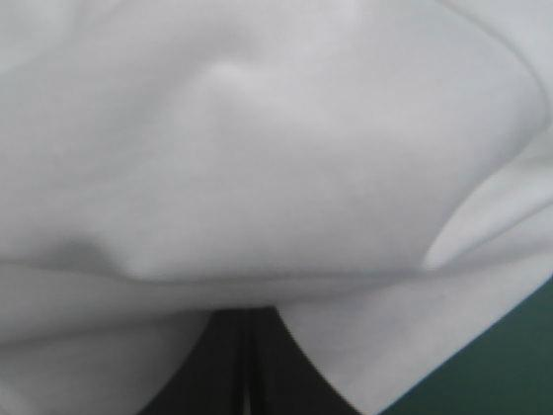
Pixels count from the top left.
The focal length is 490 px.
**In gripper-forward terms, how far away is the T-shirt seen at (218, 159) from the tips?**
9 millimetres

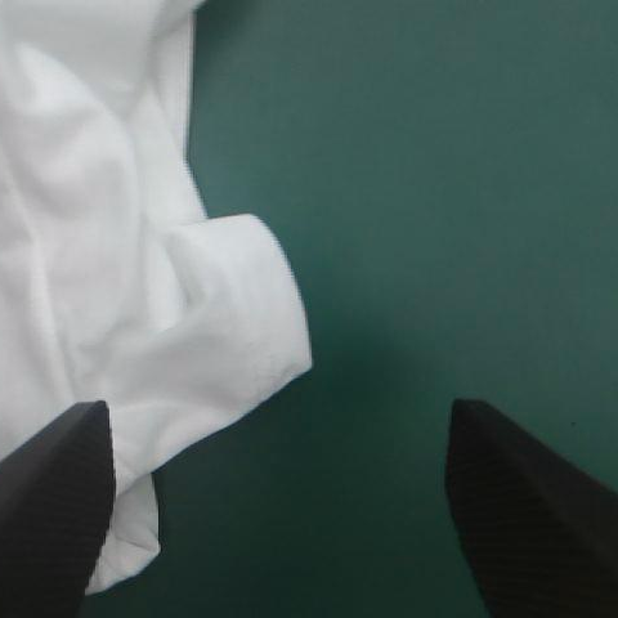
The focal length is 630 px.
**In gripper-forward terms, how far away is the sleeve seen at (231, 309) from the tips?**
65 millimetres

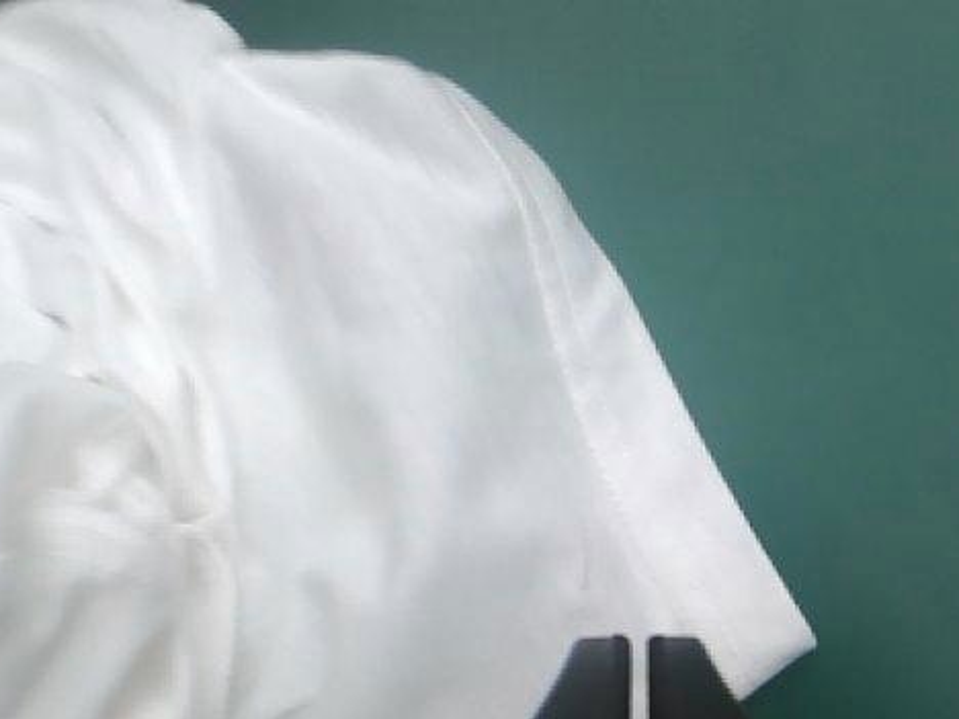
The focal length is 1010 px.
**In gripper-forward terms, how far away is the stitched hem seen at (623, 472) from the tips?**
92 millimetres

